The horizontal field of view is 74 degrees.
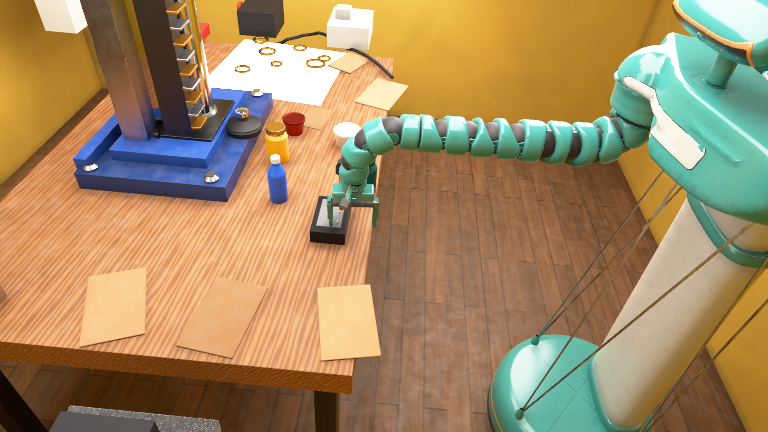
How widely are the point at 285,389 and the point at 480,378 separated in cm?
75.3

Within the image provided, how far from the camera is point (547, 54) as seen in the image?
313.7 centimetres

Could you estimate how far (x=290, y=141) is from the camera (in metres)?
1.850

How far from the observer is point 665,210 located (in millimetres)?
2621

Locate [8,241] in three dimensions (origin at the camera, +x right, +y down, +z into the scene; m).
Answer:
(-1.024, 0.070, 1.398)

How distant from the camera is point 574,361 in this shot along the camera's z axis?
6.105ft

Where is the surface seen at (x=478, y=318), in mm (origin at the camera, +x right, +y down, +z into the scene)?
(411, 446, 2231)

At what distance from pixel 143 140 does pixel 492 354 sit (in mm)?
1524

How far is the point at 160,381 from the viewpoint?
6.283 ft

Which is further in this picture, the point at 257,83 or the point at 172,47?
the point at 257,83

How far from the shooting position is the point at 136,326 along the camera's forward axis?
1212 millimetres

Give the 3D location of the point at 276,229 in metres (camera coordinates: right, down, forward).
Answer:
(-0.315, 0.040, 1.500)

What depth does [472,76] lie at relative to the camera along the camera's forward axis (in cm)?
326.4

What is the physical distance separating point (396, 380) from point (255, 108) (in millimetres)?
1160

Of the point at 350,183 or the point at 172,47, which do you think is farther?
the point at 172,47

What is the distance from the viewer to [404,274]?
239.8 cm

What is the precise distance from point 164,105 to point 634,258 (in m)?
2.248

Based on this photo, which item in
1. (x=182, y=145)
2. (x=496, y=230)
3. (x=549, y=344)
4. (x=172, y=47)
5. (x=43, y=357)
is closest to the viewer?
(x=43, y=357)

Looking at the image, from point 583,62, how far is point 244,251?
258.5 centimetres

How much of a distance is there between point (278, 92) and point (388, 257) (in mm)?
918

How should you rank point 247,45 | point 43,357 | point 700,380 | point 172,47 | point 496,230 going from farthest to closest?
point 496,230 → point 247,45 → point 700,380 → point 172,47 → point 43,357

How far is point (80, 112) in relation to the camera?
3.268 m
